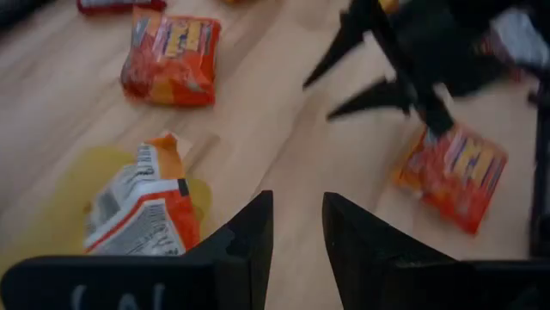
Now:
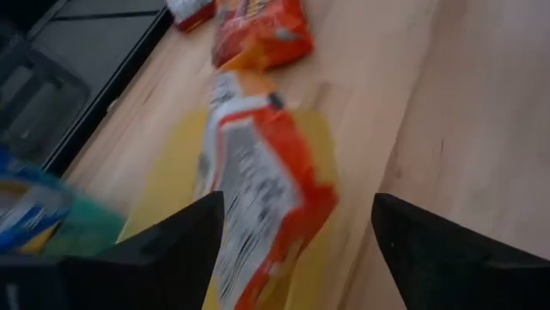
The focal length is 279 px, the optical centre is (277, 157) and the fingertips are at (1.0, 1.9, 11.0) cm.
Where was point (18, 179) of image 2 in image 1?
out of view
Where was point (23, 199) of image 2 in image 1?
out of view
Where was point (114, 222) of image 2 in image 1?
out of view
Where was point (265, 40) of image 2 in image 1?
[176, 83]
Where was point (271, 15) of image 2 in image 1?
[187, 66]
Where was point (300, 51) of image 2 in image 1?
[202, 101]
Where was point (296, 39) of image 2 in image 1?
[202, 92]
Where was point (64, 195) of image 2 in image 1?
out of view
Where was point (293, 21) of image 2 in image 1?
[203, 79]
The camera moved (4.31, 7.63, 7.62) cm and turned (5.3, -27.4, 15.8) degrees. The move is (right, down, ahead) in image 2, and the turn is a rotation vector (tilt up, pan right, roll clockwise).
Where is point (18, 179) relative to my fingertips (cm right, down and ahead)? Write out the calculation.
Match in image 1: out of view, so can't triangulate
Estimated depth ~ 23.5 cm
Right of the camera ~ -22.1 cm
Down from the camera ~ 1.8 cm
Offset = (right, down, depth) - fingertips = (-22.1, 1.8, 23.5) - (1.0, 1.9, 11.0) = (-23.1, -0.1, 12.5) cm
Would closing now pinch that exact spot? no
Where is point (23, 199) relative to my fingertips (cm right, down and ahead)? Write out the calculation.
Match in image 1: out of view, so can't triangulate
Estimated depth ~ 22.3 cm
Right of the camera ~ -20.5 cm
Down from the camera ~ 3.3 cm
Offset = (right, down, depth) - fingertips = (-20.5, 3.3, 22.3) - (1.0, 1.9, 11.0) = (-21.5, 1.4, 11.3) cm
Would closing now pinch that exact spot? no
